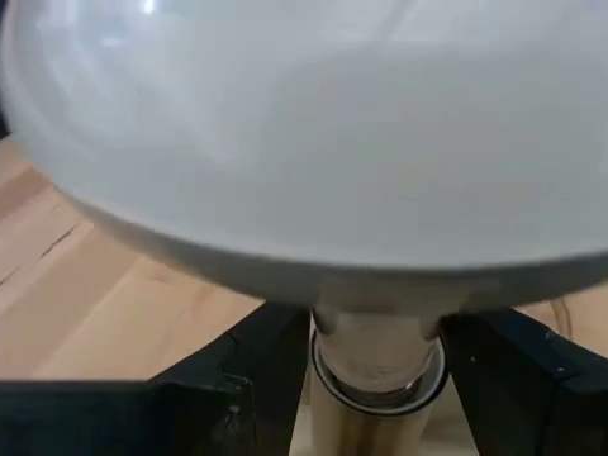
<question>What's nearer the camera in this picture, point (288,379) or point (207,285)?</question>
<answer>point (288,379)</answer>
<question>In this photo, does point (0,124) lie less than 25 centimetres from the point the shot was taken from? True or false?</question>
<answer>false</answer>
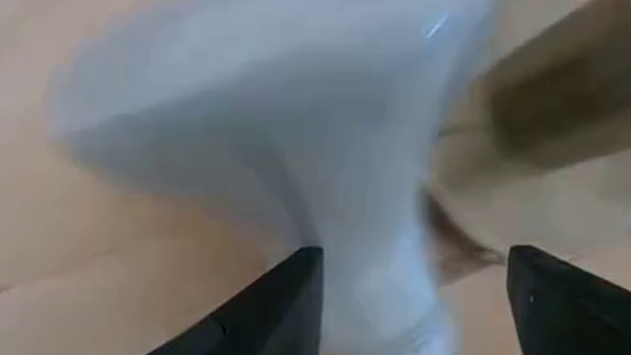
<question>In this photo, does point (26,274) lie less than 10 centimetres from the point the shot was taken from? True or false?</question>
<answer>false</answer>
